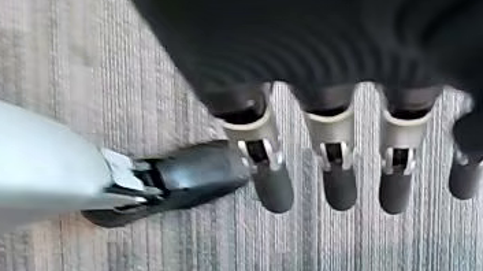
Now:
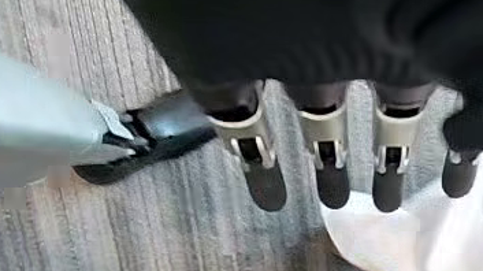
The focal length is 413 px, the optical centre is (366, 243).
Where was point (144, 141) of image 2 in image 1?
[156, 191]
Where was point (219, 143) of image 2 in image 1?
[234, 198]
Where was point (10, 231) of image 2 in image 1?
[0, 265]
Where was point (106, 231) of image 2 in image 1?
out of view
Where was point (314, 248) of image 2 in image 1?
out of view
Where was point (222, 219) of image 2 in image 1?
out of view
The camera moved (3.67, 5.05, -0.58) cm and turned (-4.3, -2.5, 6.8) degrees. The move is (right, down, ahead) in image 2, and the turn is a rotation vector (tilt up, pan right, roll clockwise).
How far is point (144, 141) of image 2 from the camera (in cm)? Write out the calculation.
Match in image 1: (156, 191)
Lens distortion: small
Corrected for the turn = (156, 191) rotated by (4.3, 2.5, -6.8) degrees = (170, 185)
Shift in y = 185 − 141 = 44 px
Pixels from centre = 185 − 243 = -58 px
Depth = (focal length × move down − pixels from centre × move ahead) / shift = (413 × 5.05 − (-58) × (-0.58)) / 44 = (2085.65 − 33.64) / 44 = 2052.01 / 44 = 46.6 cm
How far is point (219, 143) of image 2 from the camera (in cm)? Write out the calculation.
Match in image 1: (234, 198)
Lens distortion: small
Corrected for the turn = (234, 198) rotated by (4.3, 2.5, -6.8) degrees = (246, 182)
Shift in y = 182 − 143 = 39 px
Pixels from centre = 182 − 243 = -61 px
Depth = (focal length × move down − pixels from centre × move ahead) / shift = (413 × 5.05 − (-61) × (-0.58)) / 39 = (2085.65 − 35.38) / 39 = 2050.27 / 39 = 52.6 cm
